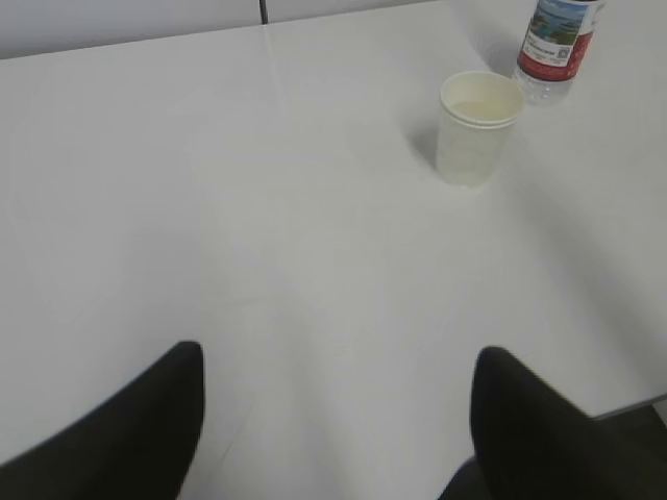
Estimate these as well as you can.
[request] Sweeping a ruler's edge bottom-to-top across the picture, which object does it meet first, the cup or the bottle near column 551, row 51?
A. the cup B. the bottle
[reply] A
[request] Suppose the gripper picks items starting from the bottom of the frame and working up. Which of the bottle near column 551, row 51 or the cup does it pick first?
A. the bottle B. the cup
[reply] B
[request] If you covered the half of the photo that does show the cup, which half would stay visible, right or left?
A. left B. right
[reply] A
